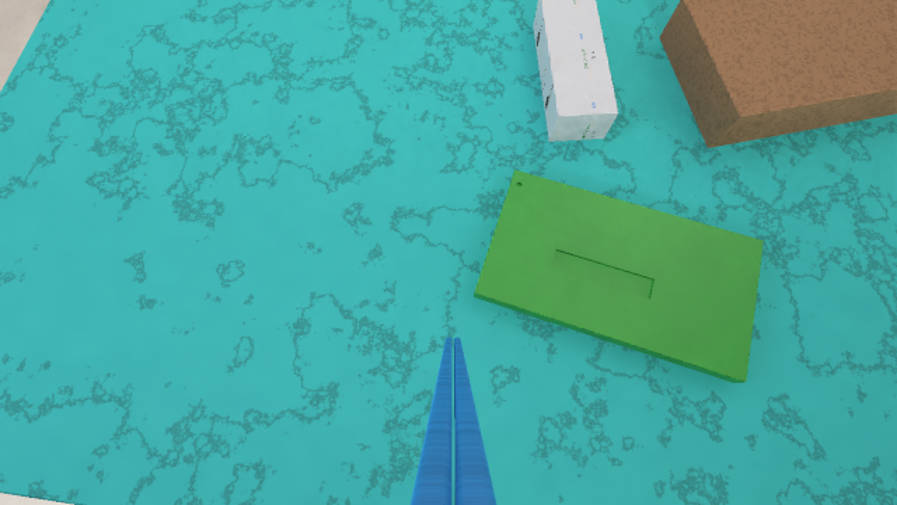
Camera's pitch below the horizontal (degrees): 72
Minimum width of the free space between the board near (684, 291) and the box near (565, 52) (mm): 46
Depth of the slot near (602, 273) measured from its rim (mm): 3
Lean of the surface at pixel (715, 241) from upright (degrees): 90
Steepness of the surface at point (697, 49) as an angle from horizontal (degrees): 90
